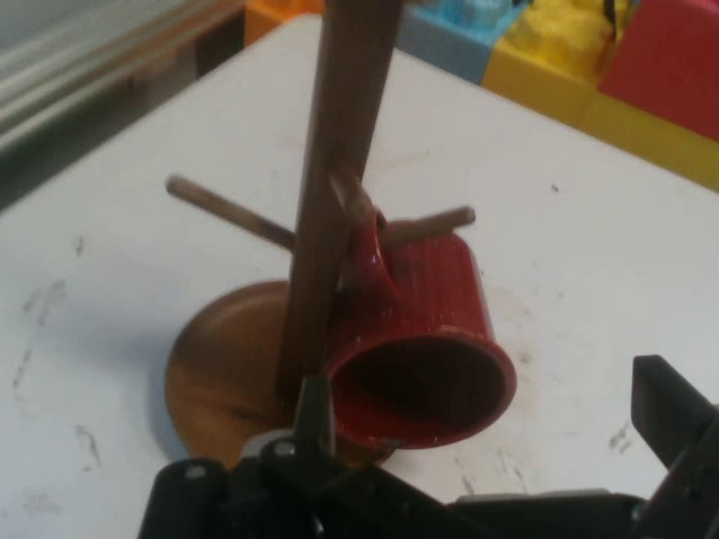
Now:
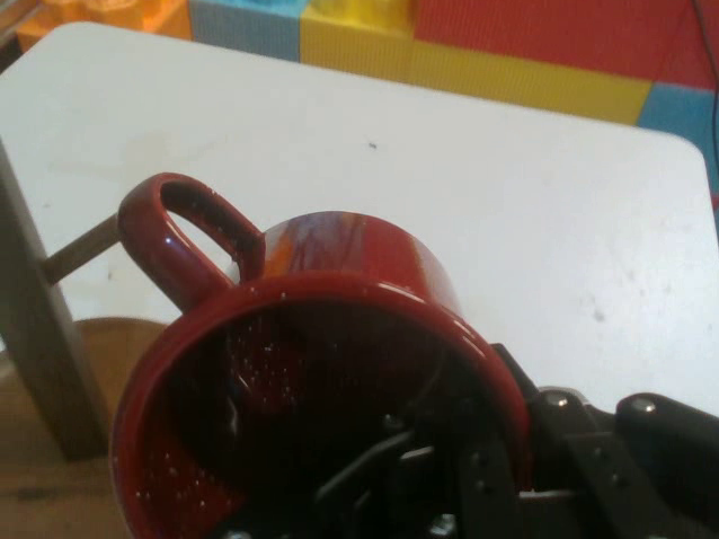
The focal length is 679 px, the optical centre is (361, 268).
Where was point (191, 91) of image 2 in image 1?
[402, 102]
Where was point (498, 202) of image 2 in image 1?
[662, 270]
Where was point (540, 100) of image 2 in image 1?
[703, 176]
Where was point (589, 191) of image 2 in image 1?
out of view
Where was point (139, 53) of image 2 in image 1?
hidden
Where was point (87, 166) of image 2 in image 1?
hidden
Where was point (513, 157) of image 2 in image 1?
[683, 231]
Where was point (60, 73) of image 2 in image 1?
[295, 60]
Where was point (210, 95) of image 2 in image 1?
[417, 109]
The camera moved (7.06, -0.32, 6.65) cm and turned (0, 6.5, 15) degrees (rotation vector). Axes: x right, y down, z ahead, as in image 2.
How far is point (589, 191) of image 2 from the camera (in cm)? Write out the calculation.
Match in image 1: out of view, so can't triangulate
Estimated depth ≈ 55.4 cm
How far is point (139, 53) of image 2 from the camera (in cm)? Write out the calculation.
Match in image 1: hidden, so can't triangulate
Estimated depth ≈ 63.9 cm
